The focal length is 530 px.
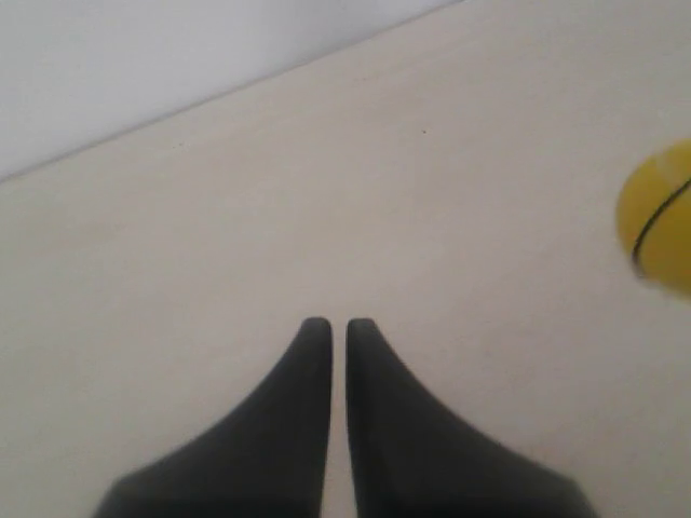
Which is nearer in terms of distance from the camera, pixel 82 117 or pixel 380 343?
pixel 380 343

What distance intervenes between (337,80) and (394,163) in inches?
4.94

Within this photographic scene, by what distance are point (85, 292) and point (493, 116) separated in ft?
1.108

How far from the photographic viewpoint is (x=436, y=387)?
30.1 cm

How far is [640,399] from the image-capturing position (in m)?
0.283

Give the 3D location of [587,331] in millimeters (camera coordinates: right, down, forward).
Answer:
(142, 56, 310)

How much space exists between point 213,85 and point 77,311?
0.237m

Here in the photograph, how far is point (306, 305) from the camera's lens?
346 millimetres

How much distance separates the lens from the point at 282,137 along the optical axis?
454 mm

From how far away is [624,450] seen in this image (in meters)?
0.269

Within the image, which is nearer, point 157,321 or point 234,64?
point 157,321

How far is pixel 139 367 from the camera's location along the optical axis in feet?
1.098

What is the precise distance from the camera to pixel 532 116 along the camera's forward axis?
1.401 ft

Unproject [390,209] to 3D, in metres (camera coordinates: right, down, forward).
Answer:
(0.034, -0.018, 0.387)

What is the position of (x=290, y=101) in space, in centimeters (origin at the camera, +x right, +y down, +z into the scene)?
(-4.8, -12.1, 48.3)

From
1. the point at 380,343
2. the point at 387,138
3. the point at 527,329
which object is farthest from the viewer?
the point at 387,138

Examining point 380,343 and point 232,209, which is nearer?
point 380,343

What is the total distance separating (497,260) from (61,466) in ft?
0.941

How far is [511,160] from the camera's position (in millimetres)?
400

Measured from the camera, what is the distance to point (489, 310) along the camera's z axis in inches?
12.86

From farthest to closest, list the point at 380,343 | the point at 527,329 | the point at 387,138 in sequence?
the point at 387,138, the point at 527,329, the point at 380,343

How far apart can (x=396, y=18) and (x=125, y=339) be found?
15.19 inches

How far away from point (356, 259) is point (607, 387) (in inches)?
6.52
